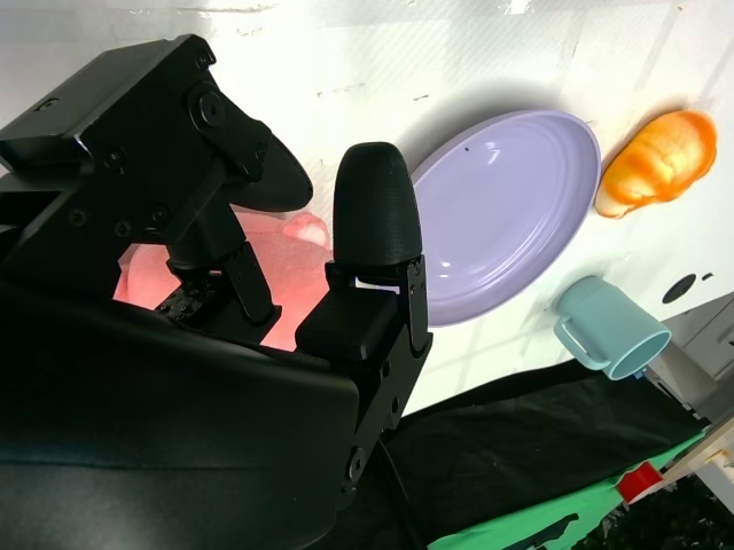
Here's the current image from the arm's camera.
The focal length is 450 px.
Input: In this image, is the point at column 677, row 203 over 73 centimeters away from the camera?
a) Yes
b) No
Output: b
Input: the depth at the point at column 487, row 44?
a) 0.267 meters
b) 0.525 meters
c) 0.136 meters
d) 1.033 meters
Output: a
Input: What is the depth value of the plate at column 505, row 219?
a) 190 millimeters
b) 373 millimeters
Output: b
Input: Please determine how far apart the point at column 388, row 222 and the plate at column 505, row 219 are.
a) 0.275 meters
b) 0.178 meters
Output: a
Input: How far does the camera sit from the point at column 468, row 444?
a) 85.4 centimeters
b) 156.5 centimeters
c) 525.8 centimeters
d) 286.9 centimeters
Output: a
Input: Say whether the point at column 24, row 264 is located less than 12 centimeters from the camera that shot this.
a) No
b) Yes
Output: b
